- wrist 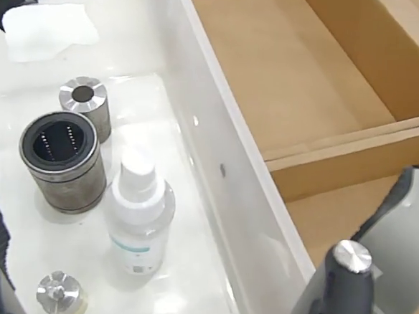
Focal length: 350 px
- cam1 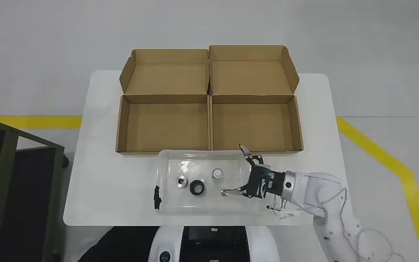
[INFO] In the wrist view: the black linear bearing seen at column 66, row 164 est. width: 4.6 cm.
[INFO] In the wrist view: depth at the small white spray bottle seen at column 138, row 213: 16.7 cm.
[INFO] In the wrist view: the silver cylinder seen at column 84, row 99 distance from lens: 27.2 cm.
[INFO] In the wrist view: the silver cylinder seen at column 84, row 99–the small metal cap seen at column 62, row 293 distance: 14.3 cm.
